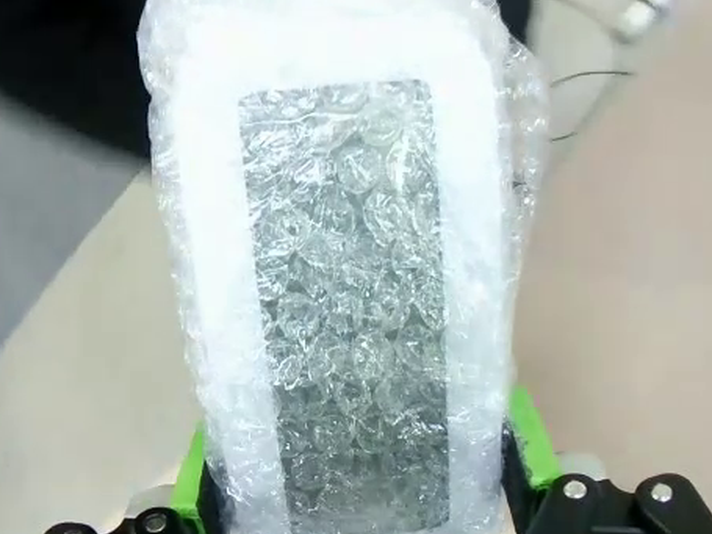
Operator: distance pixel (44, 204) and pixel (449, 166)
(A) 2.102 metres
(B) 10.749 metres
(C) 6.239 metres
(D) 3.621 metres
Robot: A
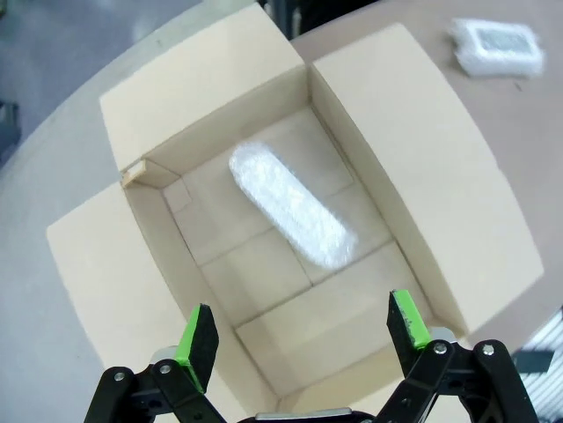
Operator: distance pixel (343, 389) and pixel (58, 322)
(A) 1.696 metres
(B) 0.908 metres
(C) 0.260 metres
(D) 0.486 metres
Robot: A
